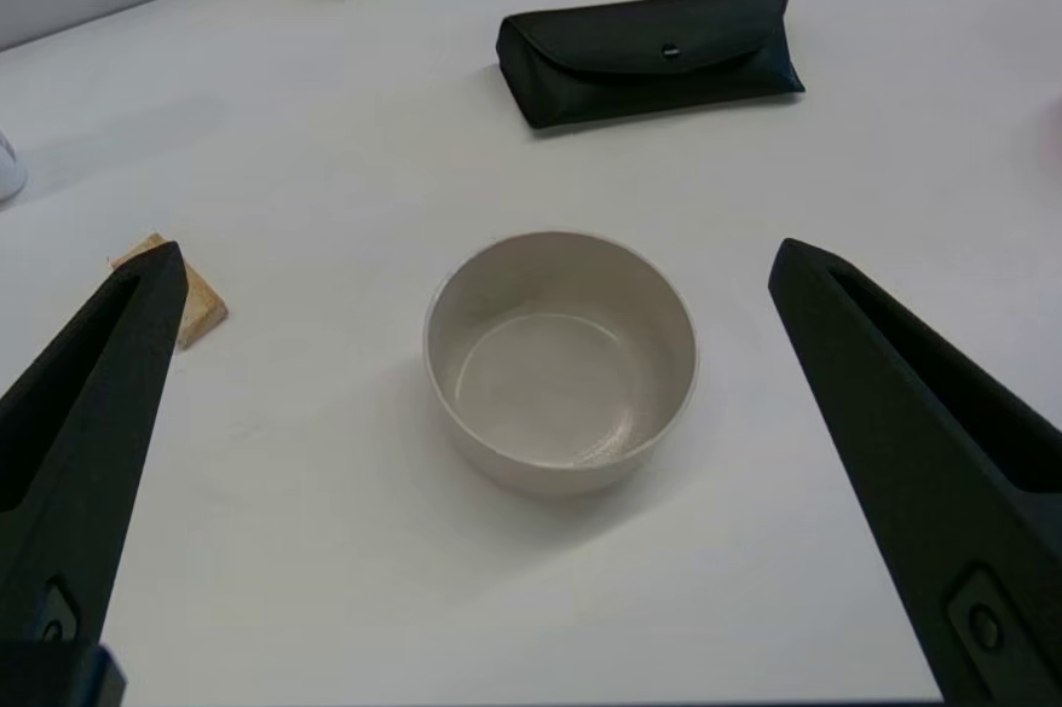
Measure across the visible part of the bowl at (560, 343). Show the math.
Real span ≈ 11.8 cm
Edge pixels: (441, 400), (690, 318)
Span in pixels = √((690 - 441)² + (400 - 318)²) = 262 px
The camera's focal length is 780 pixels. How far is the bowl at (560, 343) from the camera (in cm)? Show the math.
Depth = focal length · real span / span in pixels = 780 · 11.8 / 262 = 35.1 cm
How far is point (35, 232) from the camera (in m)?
0.441
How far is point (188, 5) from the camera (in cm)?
54.1
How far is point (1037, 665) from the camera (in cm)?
7.0
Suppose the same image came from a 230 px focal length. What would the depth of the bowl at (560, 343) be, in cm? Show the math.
Depth = focal length · real span / span in pixels = 230 · 11.8 / 262 = 10.4 cm
